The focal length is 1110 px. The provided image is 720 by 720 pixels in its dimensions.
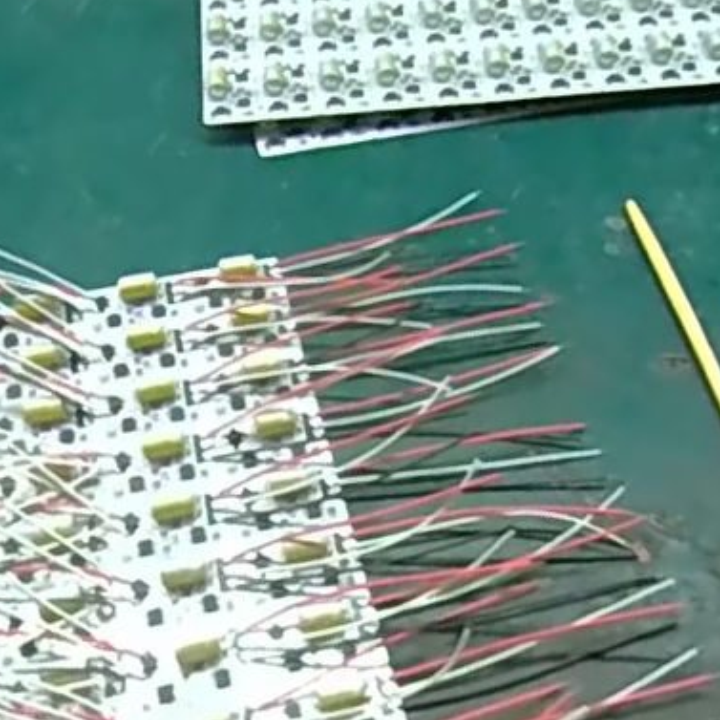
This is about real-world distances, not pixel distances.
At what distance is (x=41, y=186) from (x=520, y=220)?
0.185 m

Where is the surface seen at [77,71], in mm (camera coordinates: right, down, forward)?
(-121, -124, 476)

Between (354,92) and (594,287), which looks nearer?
(594,287)

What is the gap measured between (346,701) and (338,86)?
0.250 m

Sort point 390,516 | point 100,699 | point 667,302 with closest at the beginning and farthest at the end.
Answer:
point 100,699 < point 390,516 < point 667,302

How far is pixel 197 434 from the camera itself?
0.352m

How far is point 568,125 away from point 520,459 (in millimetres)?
160

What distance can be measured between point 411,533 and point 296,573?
0.036m

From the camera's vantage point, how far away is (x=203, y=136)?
0.443 metres

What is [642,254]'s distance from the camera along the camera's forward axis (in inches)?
15.69

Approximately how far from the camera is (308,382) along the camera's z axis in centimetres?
36.5

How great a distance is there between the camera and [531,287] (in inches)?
15.27

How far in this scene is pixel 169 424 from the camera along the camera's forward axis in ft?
1.166

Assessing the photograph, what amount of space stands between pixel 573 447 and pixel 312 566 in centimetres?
9.0

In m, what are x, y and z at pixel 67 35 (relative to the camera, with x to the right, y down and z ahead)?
(-0.130, -0.144, 0.492)

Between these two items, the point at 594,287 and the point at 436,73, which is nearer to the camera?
the point at 594,287

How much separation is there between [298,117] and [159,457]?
16.2 centimetres

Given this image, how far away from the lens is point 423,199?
41.7 cm

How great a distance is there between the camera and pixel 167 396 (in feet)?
1.190

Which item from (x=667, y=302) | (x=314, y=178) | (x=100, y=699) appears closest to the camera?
(x=100, y=699)

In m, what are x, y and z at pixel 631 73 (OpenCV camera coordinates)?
(0.110, -0.116, 0.448)

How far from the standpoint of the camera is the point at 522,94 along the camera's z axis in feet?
1.461
